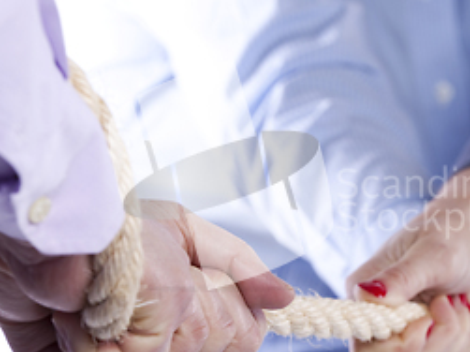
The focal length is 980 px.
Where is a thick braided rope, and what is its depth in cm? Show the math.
Pixel: (122, 248)
Edges: (83, 72), (117, 339)
Apparent size = sqrt((117 - 83)**2 + (339 - 72)**2) = 269 px
Physical size ~ 12.5 cm
Depth = focal length * physical size / apparent size = 980 * 12.5 / 269 = 45.5 cm
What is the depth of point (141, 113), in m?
0.48
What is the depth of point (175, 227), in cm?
49.2
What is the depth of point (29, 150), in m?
0.41
